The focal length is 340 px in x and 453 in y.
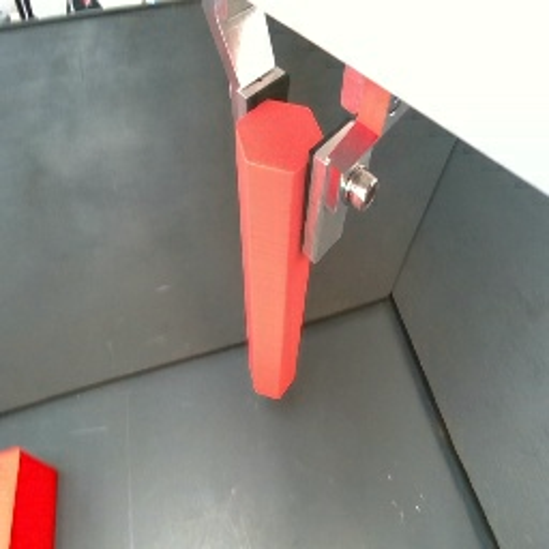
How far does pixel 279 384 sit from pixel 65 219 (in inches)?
7.40

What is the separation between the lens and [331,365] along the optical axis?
11.77 inches

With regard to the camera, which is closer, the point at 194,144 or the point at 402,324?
the point at 194,144

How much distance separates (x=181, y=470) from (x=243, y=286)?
0.396 ft

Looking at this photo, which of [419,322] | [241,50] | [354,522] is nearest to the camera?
[241,50]

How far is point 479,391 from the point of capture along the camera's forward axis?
0.834 feet

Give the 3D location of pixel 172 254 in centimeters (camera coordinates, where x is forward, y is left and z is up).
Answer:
(27.6, 7.8, 1.4)

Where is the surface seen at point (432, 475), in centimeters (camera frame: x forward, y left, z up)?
(25.9, -12.8, -11.6)

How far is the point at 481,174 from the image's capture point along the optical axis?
28.4cm

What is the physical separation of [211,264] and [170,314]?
0.047 m

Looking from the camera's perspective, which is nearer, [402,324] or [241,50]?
[241,50]

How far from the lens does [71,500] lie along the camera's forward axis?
0.821 ft

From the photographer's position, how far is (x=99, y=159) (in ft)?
0.833

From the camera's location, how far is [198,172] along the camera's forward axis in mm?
269

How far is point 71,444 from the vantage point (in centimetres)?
26.8

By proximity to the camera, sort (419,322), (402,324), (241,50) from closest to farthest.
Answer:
(241,50) → (419,322) → (402,324)

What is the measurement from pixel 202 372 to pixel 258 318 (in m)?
0.134

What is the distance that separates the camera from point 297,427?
275 mm

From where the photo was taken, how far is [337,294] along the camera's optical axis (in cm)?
31.0

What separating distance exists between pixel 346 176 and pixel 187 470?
22.2cm

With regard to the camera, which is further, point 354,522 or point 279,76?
point 354,522

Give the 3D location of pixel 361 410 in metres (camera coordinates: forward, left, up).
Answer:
(0.281, -0.078, -0.084)

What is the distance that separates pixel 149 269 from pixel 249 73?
178 millimetres
